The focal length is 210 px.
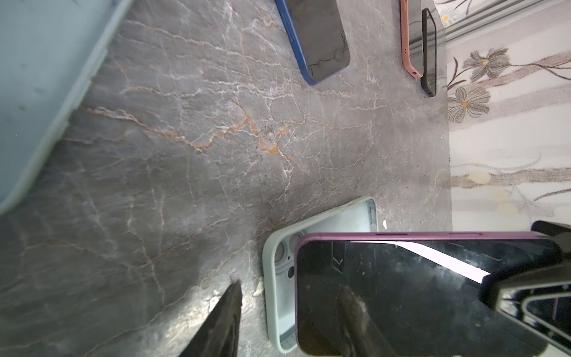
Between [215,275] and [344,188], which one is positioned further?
[344,188]

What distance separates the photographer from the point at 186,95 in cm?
10.7

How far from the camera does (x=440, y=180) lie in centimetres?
46.7

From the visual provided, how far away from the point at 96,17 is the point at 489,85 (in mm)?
829

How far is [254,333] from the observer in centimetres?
13.0

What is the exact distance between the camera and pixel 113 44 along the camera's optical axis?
8.8 centimetres

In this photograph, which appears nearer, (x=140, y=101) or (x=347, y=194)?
(x=140, y=101)

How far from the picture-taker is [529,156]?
0.501 meters

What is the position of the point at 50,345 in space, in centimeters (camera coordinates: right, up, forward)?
(-8.3, -5.5, 7.5)

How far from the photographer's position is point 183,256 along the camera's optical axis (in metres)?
0.104

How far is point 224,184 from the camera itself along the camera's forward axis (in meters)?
0.119

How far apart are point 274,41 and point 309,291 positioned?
0.156m

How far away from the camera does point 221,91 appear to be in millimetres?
120

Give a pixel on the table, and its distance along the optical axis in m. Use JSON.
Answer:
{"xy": [211, 138], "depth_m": 0.115}

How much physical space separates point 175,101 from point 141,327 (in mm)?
98

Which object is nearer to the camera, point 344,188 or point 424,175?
point 344,188

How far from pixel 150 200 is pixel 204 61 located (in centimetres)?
7.5

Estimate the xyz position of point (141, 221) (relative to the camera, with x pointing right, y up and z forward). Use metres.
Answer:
(-0.064, -0.018, 0.093)

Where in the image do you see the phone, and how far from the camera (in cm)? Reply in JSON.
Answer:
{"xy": [402, 297], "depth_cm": 11.2}
